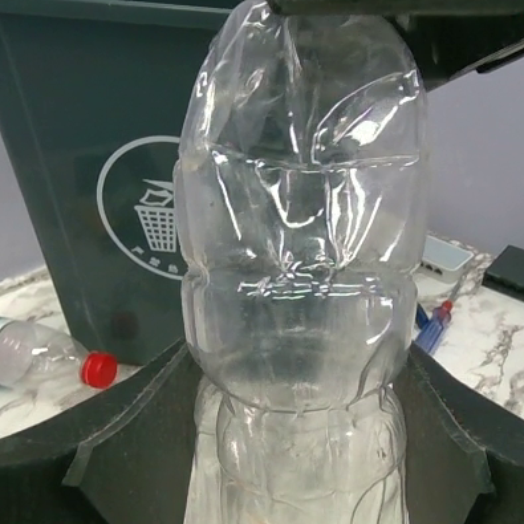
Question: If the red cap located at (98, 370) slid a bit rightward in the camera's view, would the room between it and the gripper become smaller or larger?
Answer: Smaller

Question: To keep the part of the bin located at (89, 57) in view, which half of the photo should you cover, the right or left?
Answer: Right

